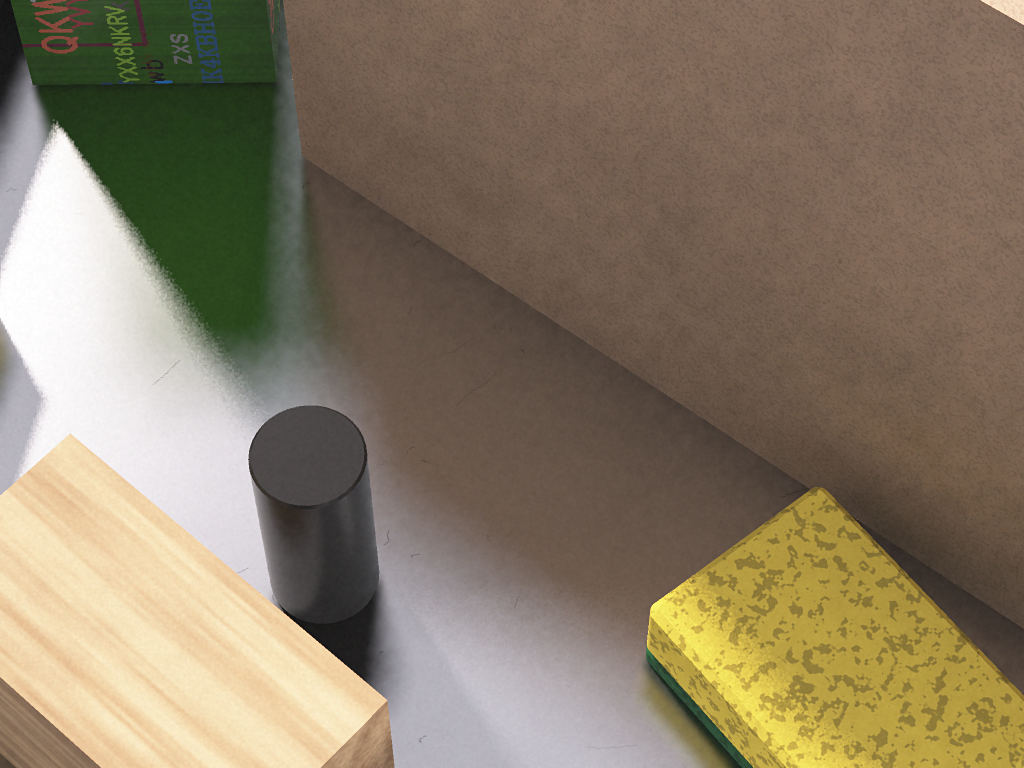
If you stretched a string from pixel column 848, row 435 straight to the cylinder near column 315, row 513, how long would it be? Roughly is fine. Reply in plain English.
My estimate is 14 cm.
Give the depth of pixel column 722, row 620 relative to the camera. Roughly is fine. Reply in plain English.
66 cm from the camera.
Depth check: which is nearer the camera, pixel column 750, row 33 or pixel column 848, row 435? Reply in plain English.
That's pixel column 750, row 33.
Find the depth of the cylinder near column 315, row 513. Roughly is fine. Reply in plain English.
Depth: 63 cm.
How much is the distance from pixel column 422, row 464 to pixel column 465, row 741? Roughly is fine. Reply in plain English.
roughly 8 cm
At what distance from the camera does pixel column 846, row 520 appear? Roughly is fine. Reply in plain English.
I'd say 67 cm.
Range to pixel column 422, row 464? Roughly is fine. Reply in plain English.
Roughly 71 cm from the viewpoint.
